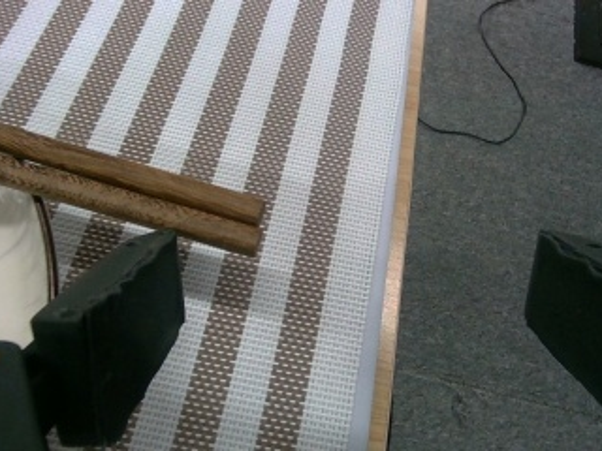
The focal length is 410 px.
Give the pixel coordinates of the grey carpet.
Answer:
[522,170]

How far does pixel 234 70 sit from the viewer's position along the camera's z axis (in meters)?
0.160

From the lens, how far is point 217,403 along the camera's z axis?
0.119 meters

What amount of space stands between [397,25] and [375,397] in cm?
15.1

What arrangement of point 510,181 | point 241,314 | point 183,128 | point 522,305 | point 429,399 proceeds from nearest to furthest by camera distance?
point 241,314
point 183,128
point 429,399
point 522,305
point 510,181

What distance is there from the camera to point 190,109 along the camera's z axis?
15.2cm

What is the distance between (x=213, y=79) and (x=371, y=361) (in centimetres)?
11.7

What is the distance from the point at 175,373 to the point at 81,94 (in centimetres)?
10.5

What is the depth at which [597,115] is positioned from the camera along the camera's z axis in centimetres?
97.5

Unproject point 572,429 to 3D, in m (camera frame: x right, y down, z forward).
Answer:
(0.500, 0.375, 0.726)

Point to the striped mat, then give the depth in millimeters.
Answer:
(296, 188), 144 millimeters

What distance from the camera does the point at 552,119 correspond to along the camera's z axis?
37.77 inches

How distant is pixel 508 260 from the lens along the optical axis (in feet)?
2.720

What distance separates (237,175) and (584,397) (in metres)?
0.890

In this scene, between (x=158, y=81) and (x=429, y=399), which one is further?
(x=429, y=399)

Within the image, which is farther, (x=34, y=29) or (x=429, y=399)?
(x=429, y=399)

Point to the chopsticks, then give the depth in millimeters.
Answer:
(96, 185), 104 millimeters

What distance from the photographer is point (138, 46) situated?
160 millimetres

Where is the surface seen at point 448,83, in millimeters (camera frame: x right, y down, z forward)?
(358, -344, 972)

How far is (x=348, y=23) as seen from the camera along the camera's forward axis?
0.566ft
